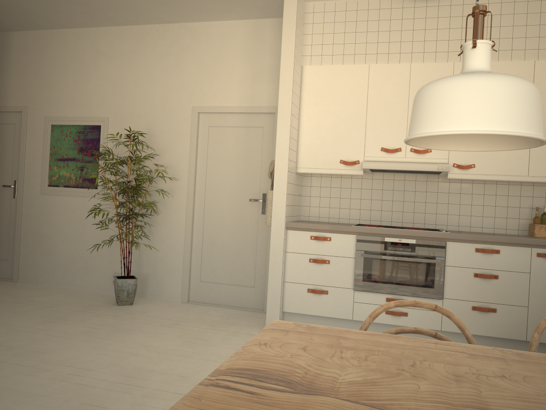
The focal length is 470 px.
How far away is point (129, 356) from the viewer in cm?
320

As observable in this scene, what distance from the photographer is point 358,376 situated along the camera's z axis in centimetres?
96

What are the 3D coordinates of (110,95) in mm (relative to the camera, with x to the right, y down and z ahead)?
(-1773, -1155, 5148)

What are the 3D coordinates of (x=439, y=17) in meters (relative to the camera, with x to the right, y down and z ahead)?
(1.38, -1.53, 3.94)

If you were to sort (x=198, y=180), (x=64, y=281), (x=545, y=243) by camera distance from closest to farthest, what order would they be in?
(x=545, y=243)
(x=198, y=180)
(x=64, y=281)

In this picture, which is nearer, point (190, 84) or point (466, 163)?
point (466, 163)

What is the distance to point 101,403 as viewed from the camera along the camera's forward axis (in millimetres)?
2460

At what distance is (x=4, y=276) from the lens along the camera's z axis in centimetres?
553

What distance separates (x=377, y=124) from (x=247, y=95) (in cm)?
139

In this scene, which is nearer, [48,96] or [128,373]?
[128,373]

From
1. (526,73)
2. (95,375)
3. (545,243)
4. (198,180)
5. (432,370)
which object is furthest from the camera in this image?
(198,180)

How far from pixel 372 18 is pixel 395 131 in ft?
3.29

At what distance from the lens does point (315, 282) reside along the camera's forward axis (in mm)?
3950

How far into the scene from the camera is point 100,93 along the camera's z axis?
5.18m

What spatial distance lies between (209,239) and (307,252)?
1290 millimetres

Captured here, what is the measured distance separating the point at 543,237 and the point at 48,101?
516cm

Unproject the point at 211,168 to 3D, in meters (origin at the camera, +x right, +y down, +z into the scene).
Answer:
(-0.63, -0.34, 4.86)

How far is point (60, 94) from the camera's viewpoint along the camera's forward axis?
17.4 feet

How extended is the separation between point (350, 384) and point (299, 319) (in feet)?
10.5

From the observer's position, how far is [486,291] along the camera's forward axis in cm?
360

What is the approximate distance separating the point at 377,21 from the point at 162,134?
240cm

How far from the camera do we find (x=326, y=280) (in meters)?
3.93

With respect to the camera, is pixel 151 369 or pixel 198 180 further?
pixel 198 180
